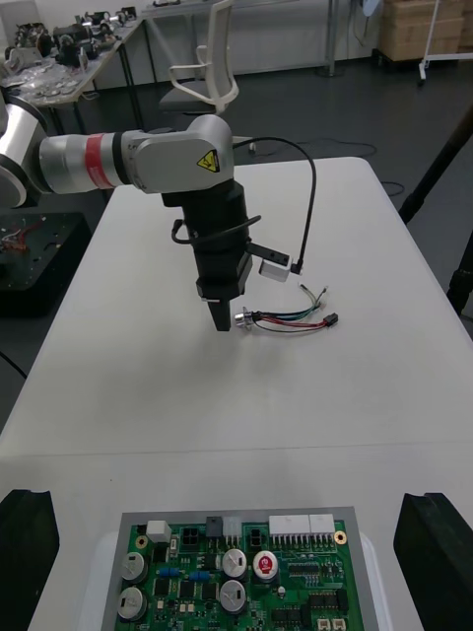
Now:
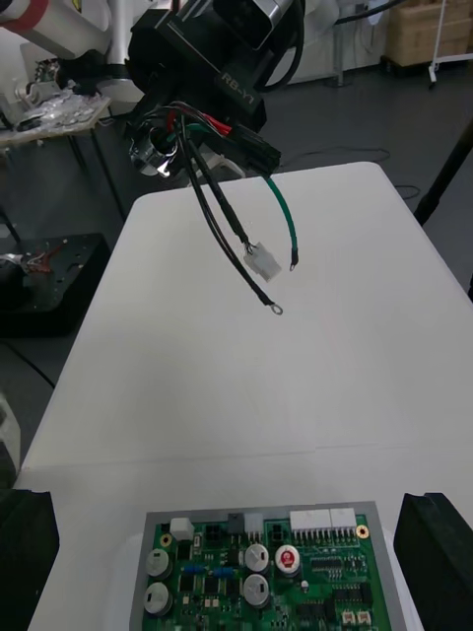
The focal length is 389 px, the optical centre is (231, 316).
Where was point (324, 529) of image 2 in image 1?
[303, 535]
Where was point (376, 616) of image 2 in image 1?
[351, 623]
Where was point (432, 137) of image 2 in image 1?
[418, 135]
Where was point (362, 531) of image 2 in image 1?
[340, 537]
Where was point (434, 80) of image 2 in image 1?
[423, 77]
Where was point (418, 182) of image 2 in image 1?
[403, 180]
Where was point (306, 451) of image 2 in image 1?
[285, 448]
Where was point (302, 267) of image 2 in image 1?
hidden
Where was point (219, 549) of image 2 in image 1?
[196, 553]
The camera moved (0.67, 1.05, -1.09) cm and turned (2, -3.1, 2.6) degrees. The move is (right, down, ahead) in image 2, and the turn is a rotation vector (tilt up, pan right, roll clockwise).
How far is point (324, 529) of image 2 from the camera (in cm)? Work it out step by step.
Match in image 1: (303, 535)
Lens distortion: small
With the camera's turn undone = (303, 535) rotated by (-2, 3.1, -2.6) degrees = (337, 552)
Disparity in y = 552 - 529 = 23 px
Pixels from centre = 552 - 316 = 236 px
Depth = (focal length · move down - pixels from centre · move ahead) / disparity = (389 · 1.05 - 236 · (-1.09)) / 23 = (408.45 - (-257.24)) / 23 = 665.69 / 23 = 28.9 cm
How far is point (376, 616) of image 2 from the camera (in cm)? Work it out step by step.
Match in image 1: (351, 623)
Lens distortion: too large to triangulate
Estimated depth ≈ 25.6 cm
